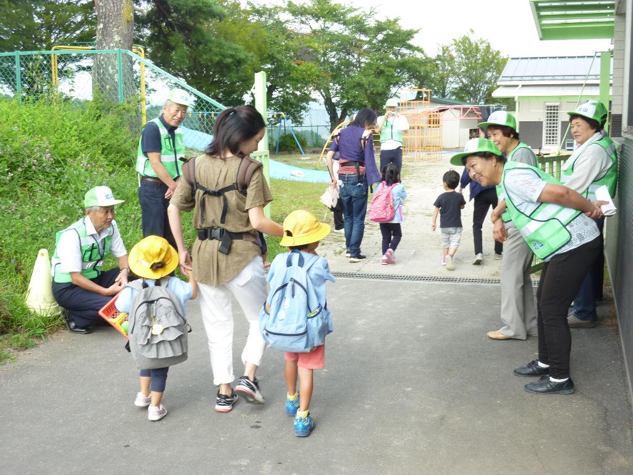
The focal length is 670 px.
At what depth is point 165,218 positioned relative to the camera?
658 cm

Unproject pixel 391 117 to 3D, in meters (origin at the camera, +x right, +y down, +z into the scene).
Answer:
(1.28, -2.05, 11.45)

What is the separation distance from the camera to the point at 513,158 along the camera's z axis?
5.01 metres

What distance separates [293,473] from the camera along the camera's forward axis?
3422mm

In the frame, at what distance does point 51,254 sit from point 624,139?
5.47m

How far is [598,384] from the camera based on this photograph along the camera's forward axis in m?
4.42

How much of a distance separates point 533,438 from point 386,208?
451 centimetres

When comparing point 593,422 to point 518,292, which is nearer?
point 593,422

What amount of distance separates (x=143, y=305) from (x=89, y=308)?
1.97 metres

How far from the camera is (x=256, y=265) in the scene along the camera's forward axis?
4.10m

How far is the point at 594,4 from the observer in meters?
7.65

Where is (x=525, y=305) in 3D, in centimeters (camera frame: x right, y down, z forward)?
(167, 54, 538)

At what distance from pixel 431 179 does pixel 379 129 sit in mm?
9331

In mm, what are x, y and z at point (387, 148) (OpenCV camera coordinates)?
(1181, -1481, 11227)

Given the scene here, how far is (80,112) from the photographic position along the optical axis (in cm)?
1062

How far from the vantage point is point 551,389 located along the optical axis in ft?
14.0

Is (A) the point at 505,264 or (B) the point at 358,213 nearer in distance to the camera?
(A) the point at 505,264

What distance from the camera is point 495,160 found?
14.5 ft

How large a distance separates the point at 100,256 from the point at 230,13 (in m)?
26.4

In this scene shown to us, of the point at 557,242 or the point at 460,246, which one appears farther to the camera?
the point at 460,246

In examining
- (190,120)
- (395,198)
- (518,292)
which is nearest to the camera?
(518,292)

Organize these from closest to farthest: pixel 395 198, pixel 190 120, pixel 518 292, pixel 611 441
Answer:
pixel 611 441, pixel 518 292, pixel 395 198, pixel 190 120

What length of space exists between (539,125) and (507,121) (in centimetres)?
3359
